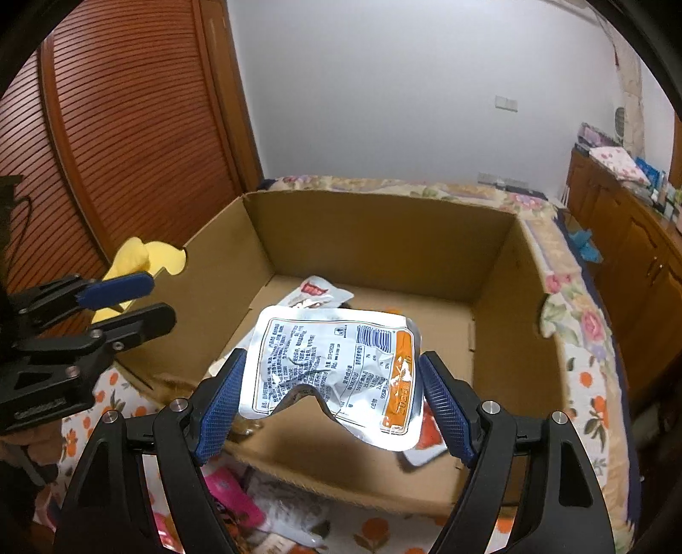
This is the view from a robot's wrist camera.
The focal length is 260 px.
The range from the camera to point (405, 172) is 71.6 inches.
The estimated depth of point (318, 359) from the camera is 4.3 inches.
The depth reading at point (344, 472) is 6.8 inches.
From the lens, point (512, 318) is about 6.8 inches away.
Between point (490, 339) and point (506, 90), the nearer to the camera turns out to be point (490, 339).
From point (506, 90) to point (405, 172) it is 41.0 inches.
